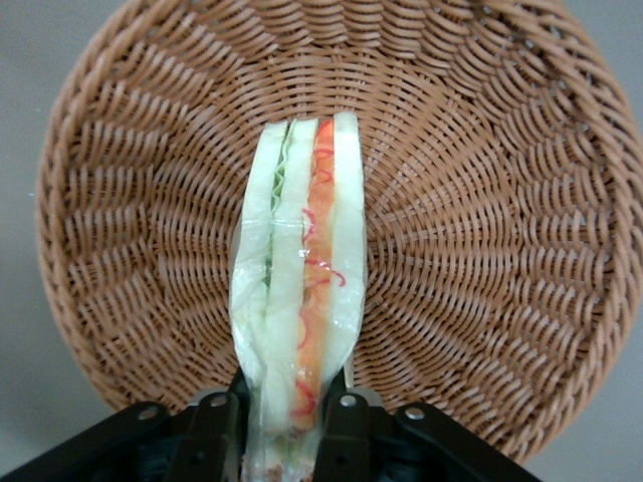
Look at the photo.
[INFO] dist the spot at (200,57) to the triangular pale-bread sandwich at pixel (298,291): 13.3 cm.
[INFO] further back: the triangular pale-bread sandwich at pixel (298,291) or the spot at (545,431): The spot at (545,431).
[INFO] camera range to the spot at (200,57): 19.3 cm.
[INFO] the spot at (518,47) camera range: 16.4 cm.
